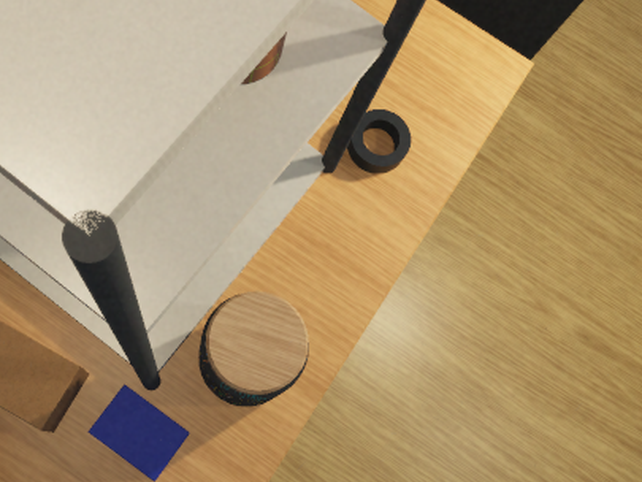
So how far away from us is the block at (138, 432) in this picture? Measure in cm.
56.2 cm
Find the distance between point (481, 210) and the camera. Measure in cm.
142.8 cm
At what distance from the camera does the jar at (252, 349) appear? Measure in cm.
54.0 cm
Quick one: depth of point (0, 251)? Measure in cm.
62.0 cm
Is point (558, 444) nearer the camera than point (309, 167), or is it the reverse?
Point (309, 167)
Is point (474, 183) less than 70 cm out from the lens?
No
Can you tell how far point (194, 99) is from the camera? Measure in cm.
22.2 cm
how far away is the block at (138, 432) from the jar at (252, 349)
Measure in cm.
10.6 cm
